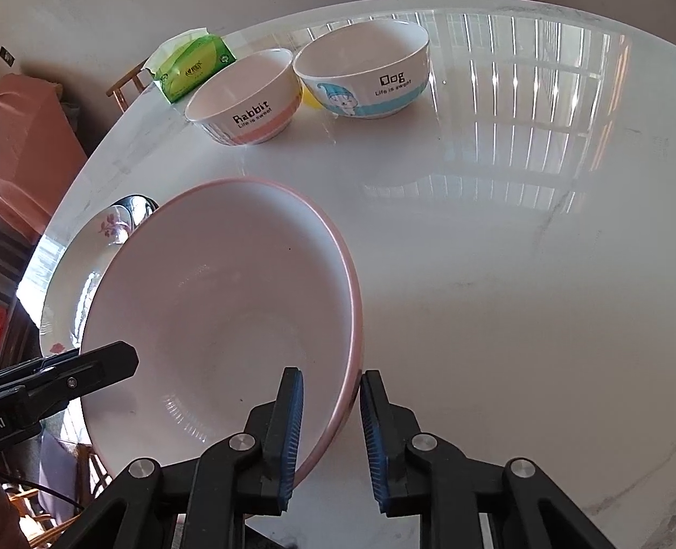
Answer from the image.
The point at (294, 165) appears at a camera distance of 27 cm.
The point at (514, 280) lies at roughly 17 cm from the camera.
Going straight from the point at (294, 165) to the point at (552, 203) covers 20 cm.
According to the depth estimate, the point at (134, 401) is 15 cm from the camera.
